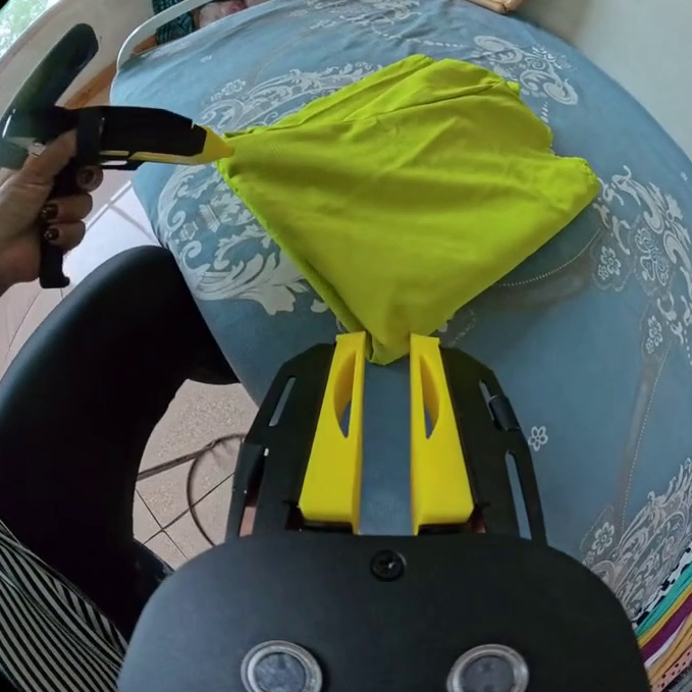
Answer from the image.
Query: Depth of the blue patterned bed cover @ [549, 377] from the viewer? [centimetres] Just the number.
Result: 24
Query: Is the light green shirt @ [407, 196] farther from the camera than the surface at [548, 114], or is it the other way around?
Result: surface at [548, 114]
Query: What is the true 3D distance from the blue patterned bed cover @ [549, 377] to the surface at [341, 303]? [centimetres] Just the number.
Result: 22
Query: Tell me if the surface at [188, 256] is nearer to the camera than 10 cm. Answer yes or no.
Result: no
